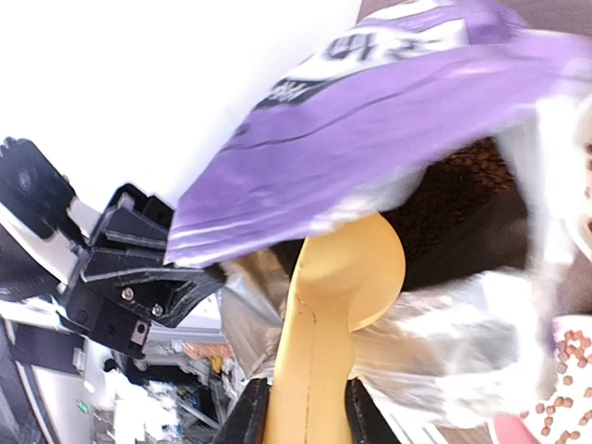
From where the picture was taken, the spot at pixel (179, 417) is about 3.080 metres away.
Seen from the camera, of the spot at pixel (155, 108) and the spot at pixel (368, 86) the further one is the spot at pixel (155, 108).
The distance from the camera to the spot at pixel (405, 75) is 0.098 metres.
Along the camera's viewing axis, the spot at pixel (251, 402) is 0.077 metres out.
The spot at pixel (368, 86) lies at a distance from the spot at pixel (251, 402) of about 0.104 metres.
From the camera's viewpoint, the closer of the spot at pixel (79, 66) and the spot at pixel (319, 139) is the spot at pixel (319, 139).
